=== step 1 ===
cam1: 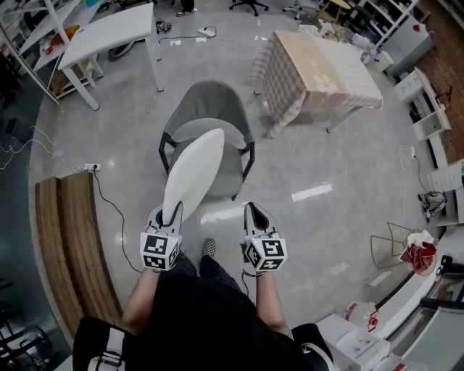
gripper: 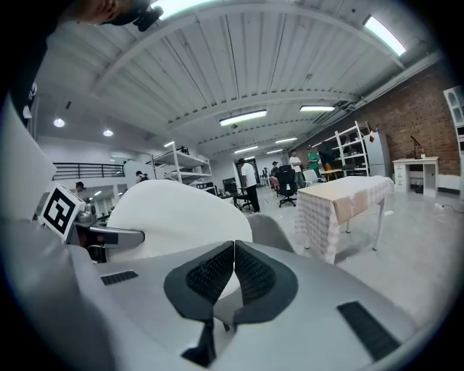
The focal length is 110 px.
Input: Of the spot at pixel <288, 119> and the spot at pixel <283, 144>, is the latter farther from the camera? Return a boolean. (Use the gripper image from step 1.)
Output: True
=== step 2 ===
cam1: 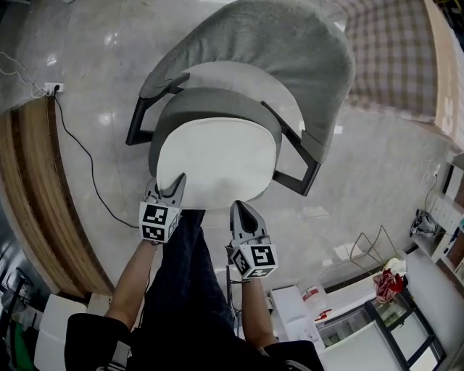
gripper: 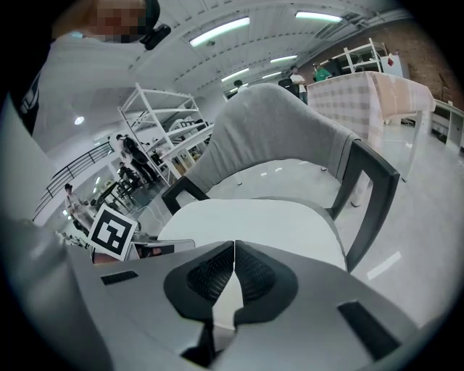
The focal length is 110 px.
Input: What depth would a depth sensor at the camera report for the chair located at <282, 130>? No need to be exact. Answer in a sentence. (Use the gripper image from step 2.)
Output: The camera is separated from the chair located at <282, 130> by 0.3 m.
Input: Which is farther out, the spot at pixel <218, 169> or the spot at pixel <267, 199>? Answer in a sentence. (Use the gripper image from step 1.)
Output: Given the spot at pixel <218, 169> and the spot at pixel <267, 199>, the farther one from the lens is the spot at pixel <218, 169>.
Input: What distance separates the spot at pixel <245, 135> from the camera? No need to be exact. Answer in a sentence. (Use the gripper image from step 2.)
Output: The camera is separated from the spot at pixel <245, 135> by 0.4 m.
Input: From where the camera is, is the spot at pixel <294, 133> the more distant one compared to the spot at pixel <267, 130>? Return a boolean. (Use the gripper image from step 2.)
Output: False
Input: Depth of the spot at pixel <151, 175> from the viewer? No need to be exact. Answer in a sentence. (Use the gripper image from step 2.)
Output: The camera is separated from the spot at pixel <151, 175> by 2.7 m.
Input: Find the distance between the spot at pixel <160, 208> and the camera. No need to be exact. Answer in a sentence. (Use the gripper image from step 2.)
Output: The spot at pixel <160, 208> has a depth from the camera of 1.7 m.
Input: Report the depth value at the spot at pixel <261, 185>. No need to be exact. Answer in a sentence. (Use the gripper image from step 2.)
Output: The depth at the spot at pixel <261, 185> is 1.3 m.
